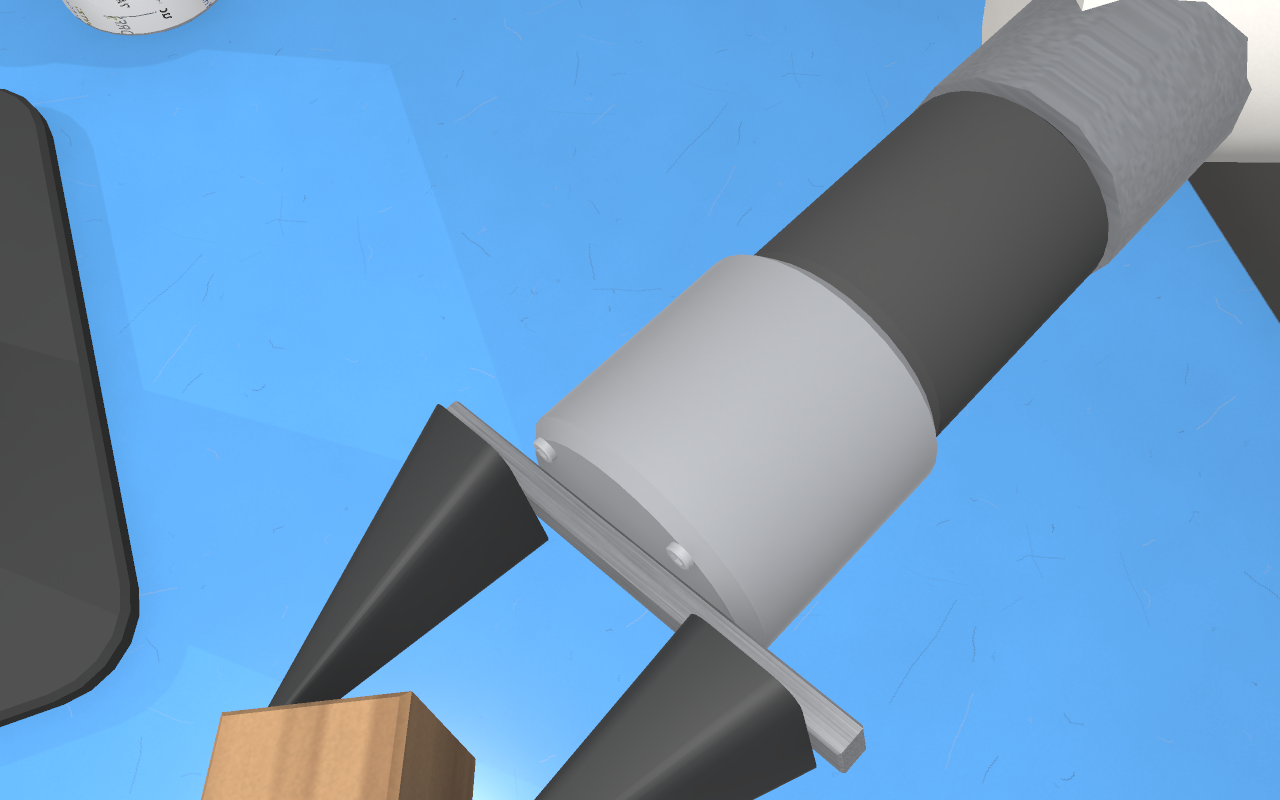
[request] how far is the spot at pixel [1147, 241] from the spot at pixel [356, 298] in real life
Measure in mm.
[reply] 264
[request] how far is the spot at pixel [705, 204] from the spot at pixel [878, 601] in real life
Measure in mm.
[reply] 144
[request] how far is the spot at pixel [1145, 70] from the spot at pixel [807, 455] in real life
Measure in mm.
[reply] 109
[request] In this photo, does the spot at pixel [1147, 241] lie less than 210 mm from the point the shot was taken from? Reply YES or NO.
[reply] NO
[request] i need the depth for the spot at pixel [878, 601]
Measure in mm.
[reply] 312
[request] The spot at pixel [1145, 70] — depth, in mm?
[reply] 210
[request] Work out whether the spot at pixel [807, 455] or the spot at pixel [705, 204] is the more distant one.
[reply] spot at pixel [705, 204]
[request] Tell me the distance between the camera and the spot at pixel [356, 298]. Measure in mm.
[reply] 350
